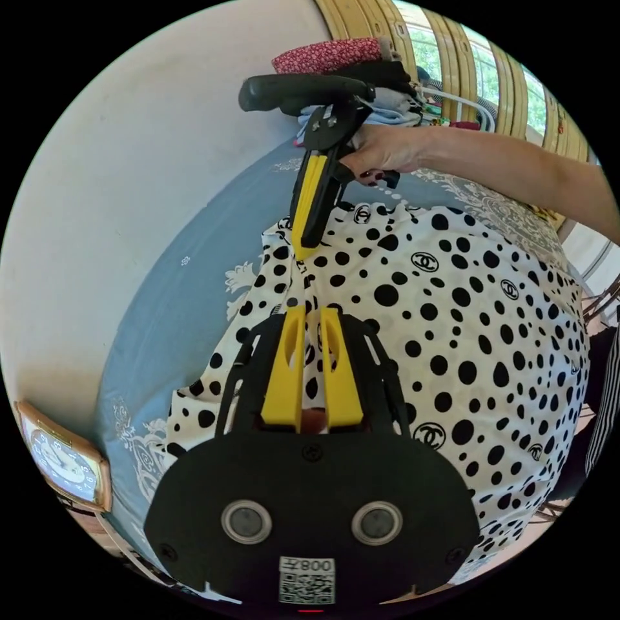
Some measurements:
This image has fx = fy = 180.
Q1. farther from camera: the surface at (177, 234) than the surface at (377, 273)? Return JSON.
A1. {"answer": true}

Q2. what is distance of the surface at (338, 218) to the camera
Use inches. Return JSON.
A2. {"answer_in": 10.4}

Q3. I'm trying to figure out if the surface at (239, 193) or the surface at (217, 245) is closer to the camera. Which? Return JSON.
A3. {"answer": "surface at (217, 245)"}

